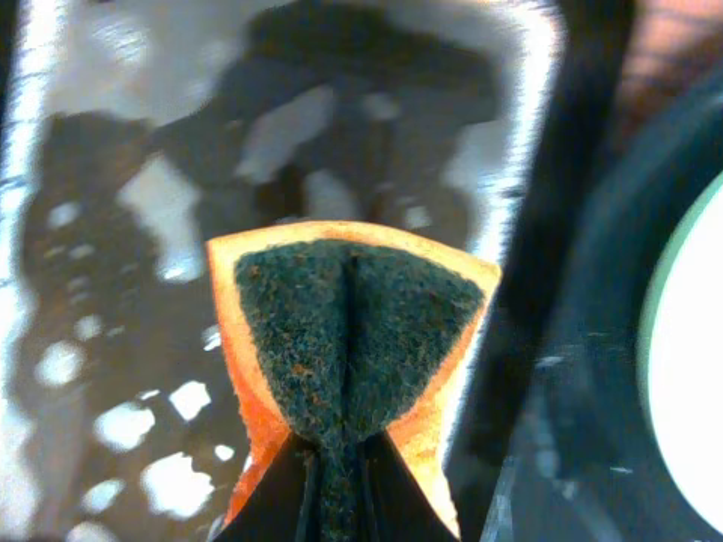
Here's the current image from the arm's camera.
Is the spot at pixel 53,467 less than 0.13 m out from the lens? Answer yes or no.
no
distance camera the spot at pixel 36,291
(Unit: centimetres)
It's 16.2 cm away.
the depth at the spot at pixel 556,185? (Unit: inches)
I'd estimate 7.0 in.
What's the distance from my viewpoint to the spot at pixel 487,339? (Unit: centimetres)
Roughly 18.6 cm.
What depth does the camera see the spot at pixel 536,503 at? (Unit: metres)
Roughly 0.201 m from the viewpoint.
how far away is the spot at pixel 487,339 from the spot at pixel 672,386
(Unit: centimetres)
Approximately 7.1 cm.
